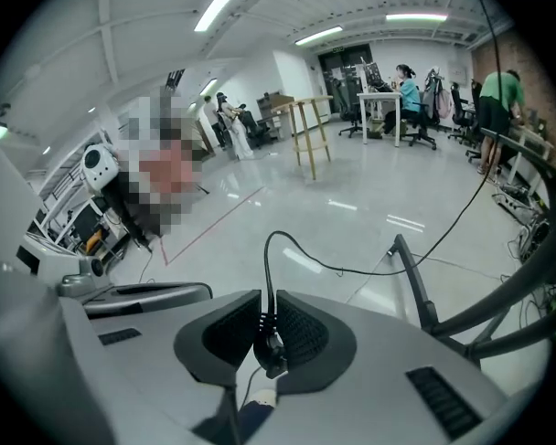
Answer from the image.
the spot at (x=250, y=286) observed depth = 68 cm
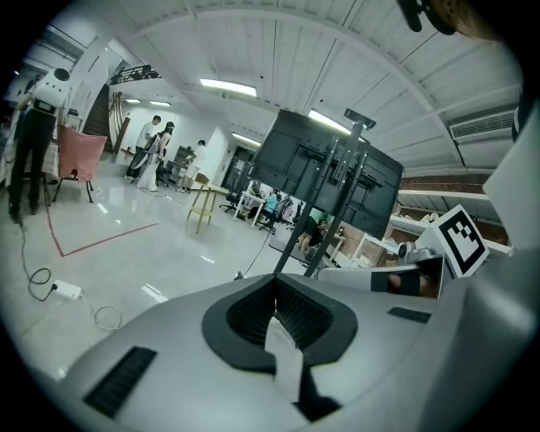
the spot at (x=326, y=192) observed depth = 84 cm
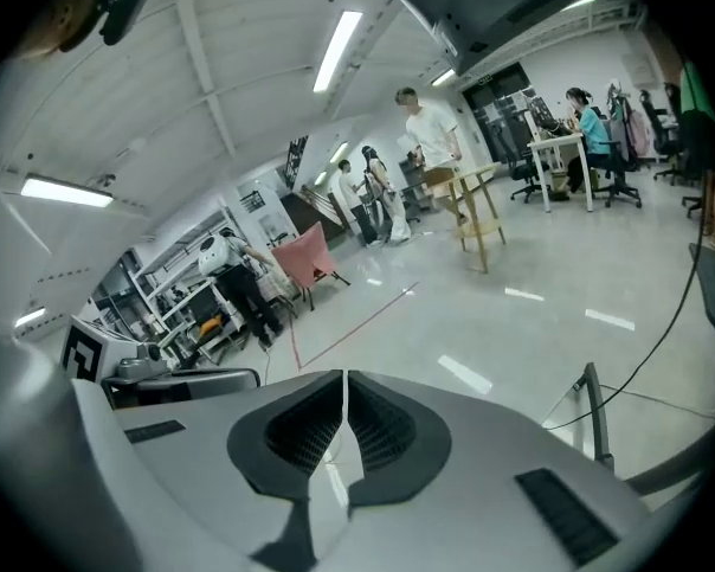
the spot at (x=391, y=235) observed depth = 294 cm
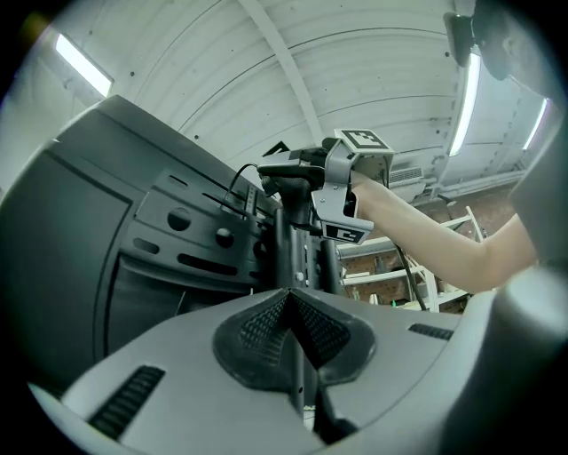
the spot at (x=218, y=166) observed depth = 35 cm
